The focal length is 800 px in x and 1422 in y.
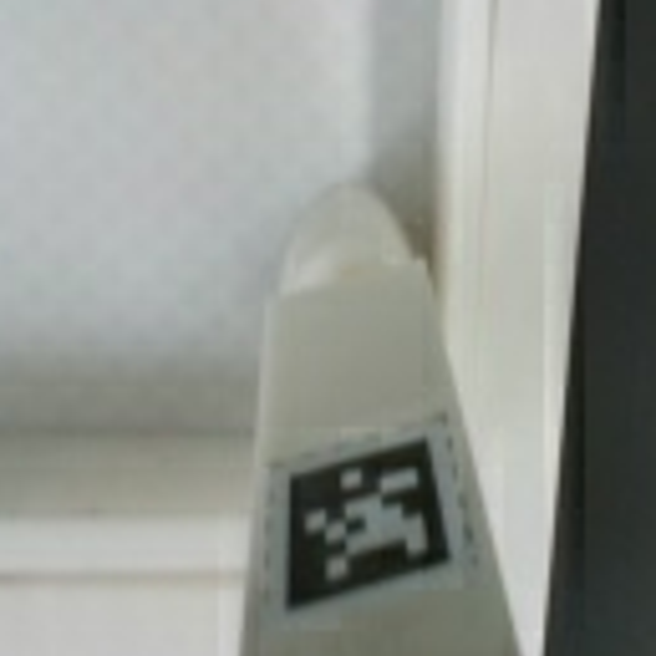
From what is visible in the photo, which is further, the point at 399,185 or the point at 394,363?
the point at 399,185

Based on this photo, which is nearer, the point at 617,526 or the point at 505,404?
the point at 505,404

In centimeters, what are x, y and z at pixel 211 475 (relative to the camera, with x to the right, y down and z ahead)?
(-2.6, 1.9, 18.6)

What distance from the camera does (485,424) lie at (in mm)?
171

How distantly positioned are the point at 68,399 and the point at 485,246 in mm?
99

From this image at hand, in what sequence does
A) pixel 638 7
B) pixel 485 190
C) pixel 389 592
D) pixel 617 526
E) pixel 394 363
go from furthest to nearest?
pixel 617 526 > pixel 638 7 > pixel 485 190 > pixel 394 363 > pixel 389 592

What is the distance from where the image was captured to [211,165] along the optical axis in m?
0.186

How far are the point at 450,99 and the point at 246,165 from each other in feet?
0.159

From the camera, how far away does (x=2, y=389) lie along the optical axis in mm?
194

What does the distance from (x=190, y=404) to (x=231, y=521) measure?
0.091 ft

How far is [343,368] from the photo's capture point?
0.132 metres

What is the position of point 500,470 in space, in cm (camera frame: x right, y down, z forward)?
(3.8, 1.8, 17.3)

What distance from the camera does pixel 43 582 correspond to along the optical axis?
175 millimetres

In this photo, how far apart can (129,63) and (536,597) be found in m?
0.112

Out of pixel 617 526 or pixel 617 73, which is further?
pixel 617 526

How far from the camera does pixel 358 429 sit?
120 mm

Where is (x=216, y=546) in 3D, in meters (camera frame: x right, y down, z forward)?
(-0.023, 0.026, 0.175)

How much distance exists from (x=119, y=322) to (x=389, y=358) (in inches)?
3.31

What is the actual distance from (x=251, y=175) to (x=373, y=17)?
34mm

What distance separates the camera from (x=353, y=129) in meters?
0.185

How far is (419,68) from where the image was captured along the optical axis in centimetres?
18.2

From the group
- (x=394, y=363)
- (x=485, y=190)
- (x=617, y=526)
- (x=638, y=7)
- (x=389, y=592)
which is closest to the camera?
(x=389, y=592)

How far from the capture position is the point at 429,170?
18.6 centimetres
